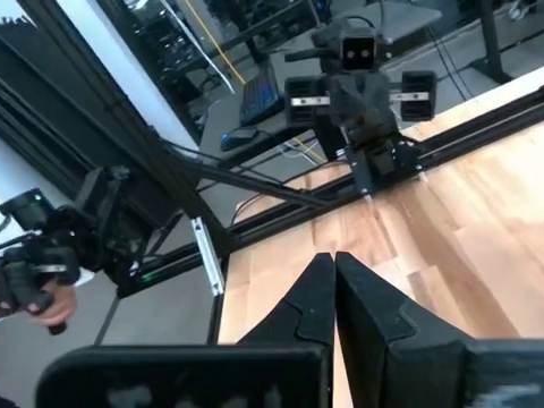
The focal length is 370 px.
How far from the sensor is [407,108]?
47.9cm

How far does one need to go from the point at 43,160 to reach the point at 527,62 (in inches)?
135.41

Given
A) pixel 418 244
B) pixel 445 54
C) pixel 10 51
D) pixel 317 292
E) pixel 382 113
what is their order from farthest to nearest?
pixel 445 54
pixel 10 51
pixel 418 244
pixel 382 113
pixel 317 292

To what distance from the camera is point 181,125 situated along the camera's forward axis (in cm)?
378.0

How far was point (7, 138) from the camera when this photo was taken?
266.7 centimetres

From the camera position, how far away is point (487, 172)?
1.917 feet

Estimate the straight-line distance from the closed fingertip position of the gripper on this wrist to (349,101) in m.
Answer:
0.39

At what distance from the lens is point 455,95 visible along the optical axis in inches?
95.12

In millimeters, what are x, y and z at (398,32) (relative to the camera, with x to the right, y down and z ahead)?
(339, -460, 954)

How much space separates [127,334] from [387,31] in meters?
2.20

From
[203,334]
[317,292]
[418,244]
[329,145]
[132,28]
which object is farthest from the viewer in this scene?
[132,28]

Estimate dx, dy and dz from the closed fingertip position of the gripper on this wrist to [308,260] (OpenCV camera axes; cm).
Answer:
(4.7, 8.0, 53.5)

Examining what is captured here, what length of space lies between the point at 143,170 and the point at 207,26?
154.9 cm

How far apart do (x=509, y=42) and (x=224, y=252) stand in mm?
3018

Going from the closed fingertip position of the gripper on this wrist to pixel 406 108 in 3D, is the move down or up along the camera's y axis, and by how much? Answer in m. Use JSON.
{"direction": "up", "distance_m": 0.148}

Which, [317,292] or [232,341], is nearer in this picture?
[317,292]

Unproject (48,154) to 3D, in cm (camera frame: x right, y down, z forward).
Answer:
(-157.3, -34.8, 269.6)

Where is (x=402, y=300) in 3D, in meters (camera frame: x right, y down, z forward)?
(0.026, 0.020, 0.072)

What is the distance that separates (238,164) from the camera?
3.479 feet

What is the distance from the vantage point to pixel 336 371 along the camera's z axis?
1.492ft

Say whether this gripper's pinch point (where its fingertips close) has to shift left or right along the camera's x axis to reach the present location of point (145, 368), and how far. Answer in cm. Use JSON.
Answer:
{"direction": "left", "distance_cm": 3.1}

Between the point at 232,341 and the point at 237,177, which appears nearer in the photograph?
the point at 232,341

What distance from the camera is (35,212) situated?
0.69 meters

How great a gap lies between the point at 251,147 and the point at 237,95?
0.51 meters

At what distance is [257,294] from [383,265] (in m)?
0.23

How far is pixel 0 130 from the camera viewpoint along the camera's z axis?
262.0 cm

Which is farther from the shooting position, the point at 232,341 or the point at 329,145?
the point at 329,145
